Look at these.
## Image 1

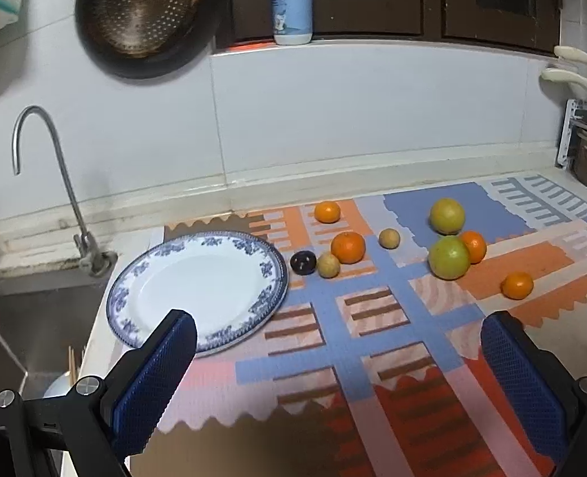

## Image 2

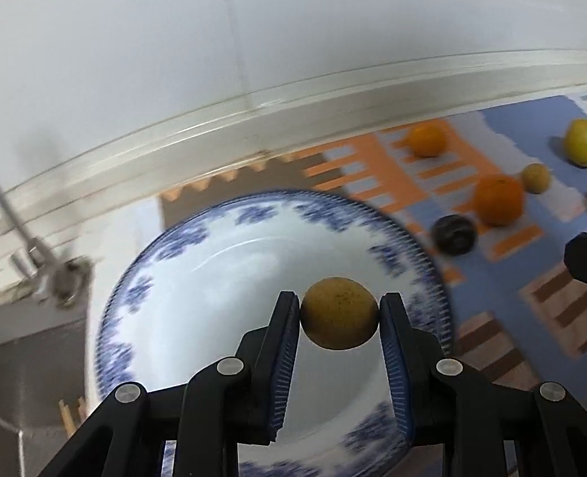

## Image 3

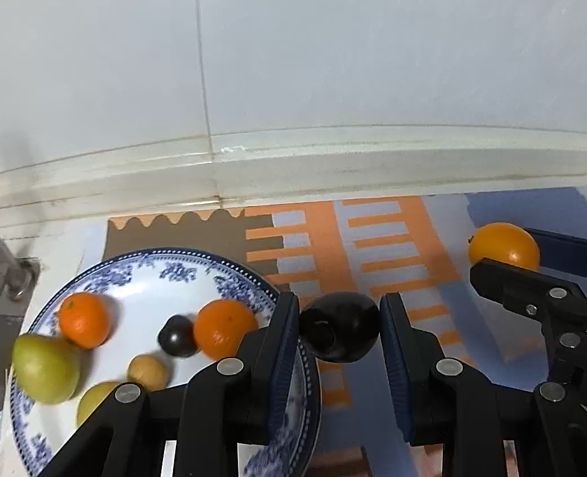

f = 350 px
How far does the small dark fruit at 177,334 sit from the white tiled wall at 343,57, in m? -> 0.243m
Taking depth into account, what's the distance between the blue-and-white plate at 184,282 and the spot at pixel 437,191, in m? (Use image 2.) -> 0.204m
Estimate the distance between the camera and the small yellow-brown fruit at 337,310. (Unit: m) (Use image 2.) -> 0.119m
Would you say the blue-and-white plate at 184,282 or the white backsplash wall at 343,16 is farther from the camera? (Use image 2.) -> the white backsplash wall
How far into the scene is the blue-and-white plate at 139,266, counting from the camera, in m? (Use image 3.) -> 0.253m
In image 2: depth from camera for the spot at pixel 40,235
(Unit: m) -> 0.301m
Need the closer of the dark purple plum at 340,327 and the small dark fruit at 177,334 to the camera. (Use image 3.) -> the dark purple plum
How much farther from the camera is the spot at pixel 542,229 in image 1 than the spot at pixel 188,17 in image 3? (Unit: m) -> 0.200m
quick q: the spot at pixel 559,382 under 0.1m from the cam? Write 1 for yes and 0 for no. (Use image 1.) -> 1
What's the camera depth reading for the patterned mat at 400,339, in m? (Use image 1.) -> 0.303m
